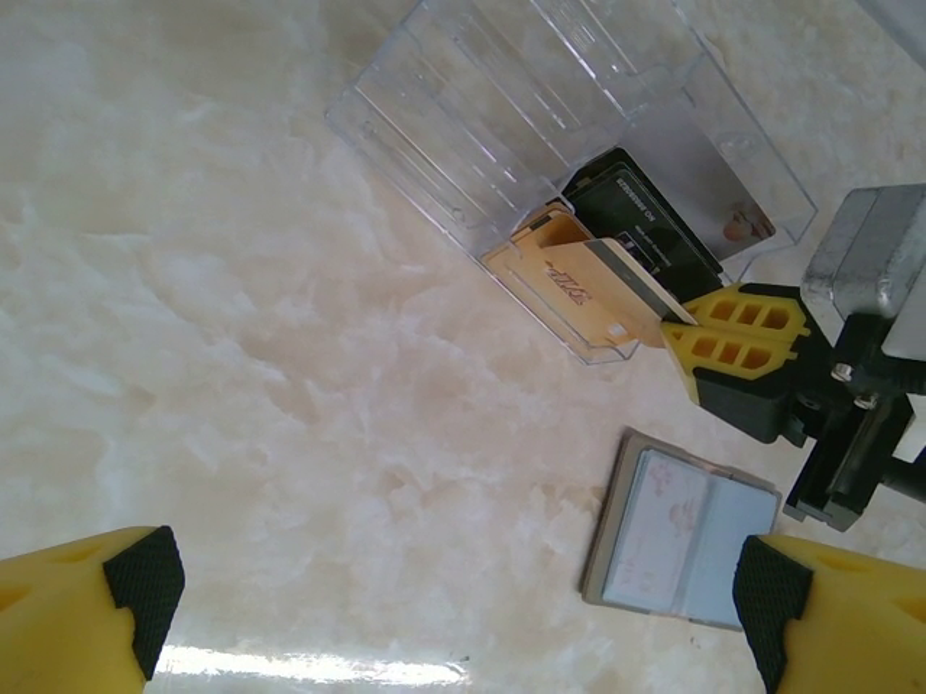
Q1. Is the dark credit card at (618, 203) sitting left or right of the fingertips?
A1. right

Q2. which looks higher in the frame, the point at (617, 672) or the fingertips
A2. the fingertips

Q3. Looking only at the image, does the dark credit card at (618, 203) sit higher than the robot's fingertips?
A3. yes

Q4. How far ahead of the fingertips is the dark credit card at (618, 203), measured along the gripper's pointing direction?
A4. about 206 millimetres

